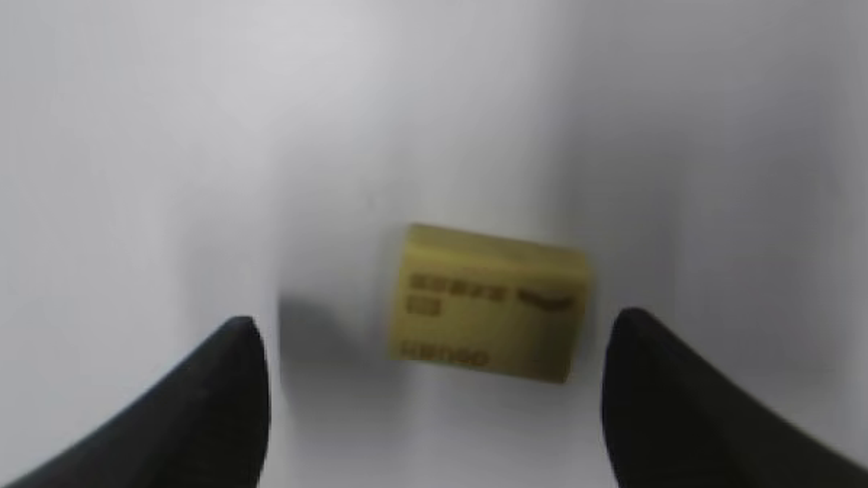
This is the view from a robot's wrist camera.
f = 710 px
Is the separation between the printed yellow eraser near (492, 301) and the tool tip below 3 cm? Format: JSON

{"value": true}

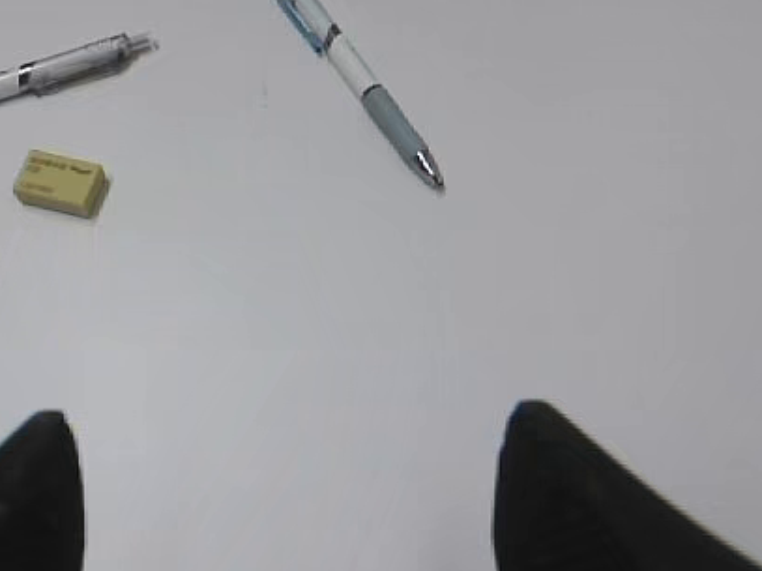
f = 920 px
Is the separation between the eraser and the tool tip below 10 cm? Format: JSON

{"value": false}

